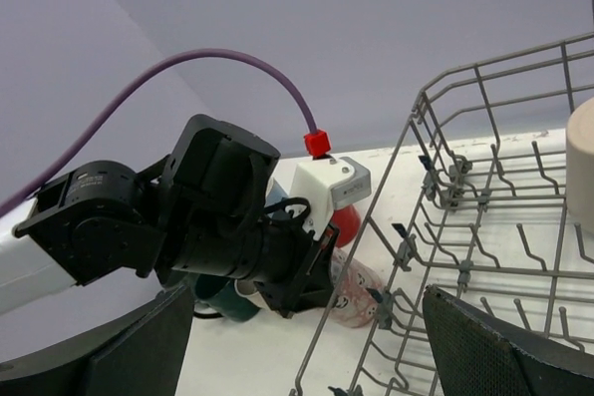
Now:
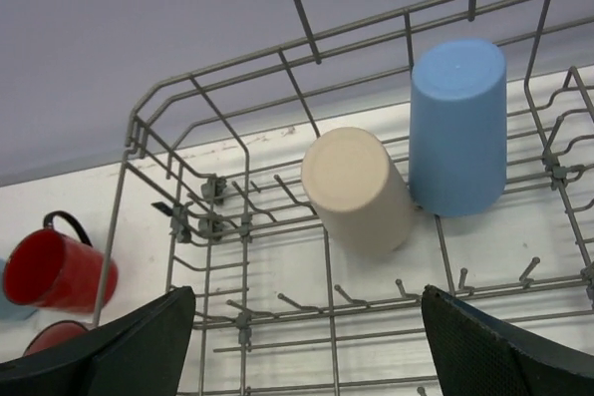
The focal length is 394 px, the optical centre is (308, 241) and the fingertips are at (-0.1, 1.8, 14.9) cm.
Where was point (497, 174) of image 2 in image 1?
out of view
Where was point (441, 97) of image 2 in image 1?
out of view
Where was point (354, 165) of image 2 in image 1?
out of view
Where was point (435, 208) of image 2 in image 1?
out of view
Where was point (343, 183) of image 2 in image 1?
out of view
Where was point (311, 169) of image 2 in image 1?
[577, 121]
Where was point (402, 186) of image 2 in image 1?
out of view
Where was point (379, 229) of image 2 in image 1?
out of view
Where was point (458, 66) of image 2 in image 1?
out of view
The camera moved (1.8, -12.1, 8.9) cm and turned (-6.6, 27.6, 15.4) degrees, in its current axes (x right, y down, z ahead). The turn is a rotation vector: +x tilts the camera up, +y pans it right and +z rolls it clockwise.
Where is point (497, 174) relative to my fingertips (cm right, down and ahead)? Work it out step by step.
In image 1: out of view, so can't triangulate
Depth by eye ≈ 31.5 cm
Right of the camera ≈ 15.3 cm
Down from the camera ≈ -5.4 cm
Offset = (right, down, depth) − fingertips = (15.3, -5.4, 31.5) − (-0.1, 1.8, 14.9) = (15.4, -7.2, 16.6) cm
Would the fingertips close on that exact spot? no
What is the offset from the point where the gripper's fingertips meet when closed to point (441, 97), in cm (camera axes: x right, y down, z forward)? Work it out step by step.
In image 1: out of view, so can't triangulate
Depth by eye ≈ 25.7 cm
Right of the camera = (x − centre x) × depth / focal length = (441 − 308) × 25.7 / 394 = 8.7 cm
Down from the camera = (y − centre y) × depth / focal length = (97 − 241) × 25.7 / 394 = -9.4 cm
Offset = (right, down, depth) − fingertips = (8.7, -9.4, 25.7) − (-0.1, 1.8, 14.9) = (8.8, -11.2, 10.8) cm
Would the fingertips close on that exact spot? no
